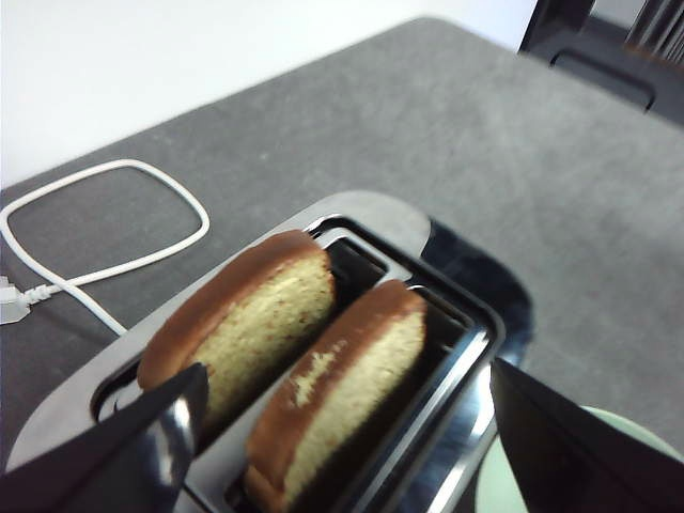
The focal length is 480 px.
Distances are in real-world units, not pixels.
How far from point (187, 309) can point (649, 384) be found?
45.8 centimetres

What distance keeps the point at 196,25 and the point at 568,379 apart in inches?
22.56

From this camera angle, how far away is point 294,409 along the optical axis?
17.5 cm

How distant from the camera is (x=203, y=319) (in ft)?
0.623

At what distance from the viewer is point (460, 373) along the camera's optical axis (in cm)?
23.6

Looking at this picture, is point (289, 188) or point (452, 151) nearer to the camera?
point (289, 188)

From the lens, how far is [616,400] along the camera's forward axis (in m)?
0.452

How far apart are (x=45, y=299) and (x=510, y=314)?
40.1 centimetres

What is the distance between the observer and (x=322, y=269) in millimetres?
242

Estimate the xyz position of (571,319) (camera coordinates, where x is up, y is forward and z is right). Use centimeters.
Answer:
(-6.5, 51.0, 23.1)

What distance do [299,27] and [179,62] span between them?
8.49 inches

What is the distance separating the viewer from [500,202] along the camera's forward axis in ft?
2.035

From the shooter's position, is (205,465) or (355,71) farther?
(355,71)

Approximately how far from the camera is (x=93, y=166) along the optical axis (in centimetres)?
55.9

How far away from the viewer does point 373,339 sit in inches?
7.59

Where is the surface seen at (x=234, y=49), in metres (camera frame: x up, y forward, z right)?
(0.280, 0.657, -0.155)

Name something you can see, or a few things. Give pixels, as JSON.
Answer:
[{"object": "white power cable", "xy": [106, 214]}]

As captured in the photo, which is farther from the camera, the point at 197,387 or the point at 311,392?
the point at 311,392
